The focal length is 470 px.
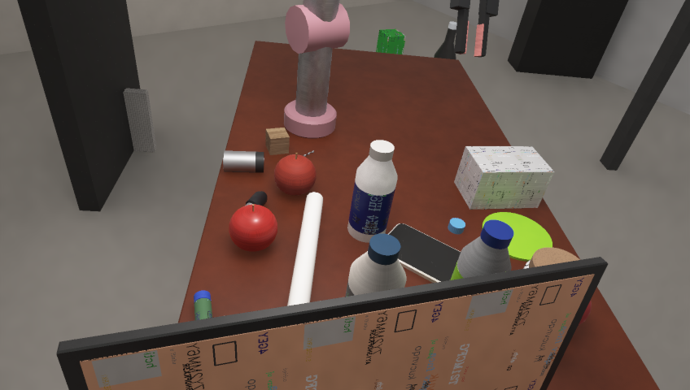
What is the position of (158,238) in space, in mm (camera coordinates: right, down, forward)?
(-655, 153, 1660)

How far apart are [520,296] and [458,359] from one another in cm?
6.6

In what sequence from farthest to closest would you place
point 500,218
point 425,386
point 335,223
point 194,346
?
point 500,218, point 335,223, point 425,386, point 194,346

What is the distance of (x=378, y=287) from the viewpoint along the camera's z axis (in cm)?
45.4

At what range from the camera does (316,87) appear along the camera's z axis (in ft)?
2.65

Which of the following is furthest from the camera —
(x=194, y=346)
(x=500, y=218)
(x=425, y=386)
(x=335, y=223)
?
(x=500, y=218)

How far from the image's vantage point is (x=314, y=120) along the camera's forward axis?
32.79 inches

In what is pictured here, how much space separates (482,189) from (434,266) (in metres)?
0.17

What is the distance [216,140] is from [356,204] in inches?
67.02

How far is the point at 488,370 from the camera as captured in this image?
36.6 centimetres

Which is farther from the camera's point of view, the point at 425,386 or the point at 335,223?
the point at 335,223

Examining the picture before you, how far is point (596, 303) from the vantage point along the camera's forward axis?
61.2cm

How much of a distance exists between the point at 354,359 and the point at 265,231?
30.1 cm

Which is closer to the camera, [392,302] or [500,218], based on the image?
[392,302]

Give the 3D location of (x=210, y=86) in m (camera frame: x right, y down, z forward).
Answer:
(-0.743, -0.600, 2.614)

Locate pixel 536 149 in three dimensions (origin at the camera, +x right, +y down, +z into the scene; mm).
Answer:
(1004, -241, 2482)

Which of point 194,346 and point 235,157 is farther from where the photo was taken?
point 235,157

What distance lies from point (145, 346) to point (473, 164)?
57.5 centimetres

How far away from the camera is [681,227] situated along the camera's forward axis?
2.08m

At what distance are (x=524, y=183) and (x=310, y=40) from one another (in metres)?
0.40

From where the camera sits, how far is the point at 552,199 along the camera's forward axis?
2131 millimetres

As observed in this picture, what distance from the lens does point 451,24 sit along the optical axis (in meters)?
1.55

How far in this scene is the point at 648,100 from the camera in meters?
2.15
